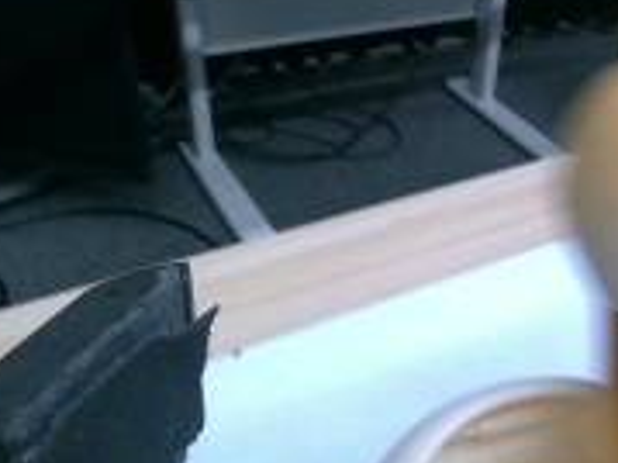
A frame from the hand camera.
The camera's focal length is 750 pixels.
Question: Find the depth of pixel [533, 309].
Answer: 0.344 metres

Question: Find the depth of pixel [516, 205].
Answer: 0.450 metres

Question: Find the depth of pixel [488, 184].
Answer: 0.473 metres

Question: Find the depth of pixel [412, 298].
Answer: 0.355 metres

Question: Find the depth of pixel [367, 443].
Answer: 0.288 metres

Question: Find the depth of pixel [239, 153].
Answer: 1.863 metres

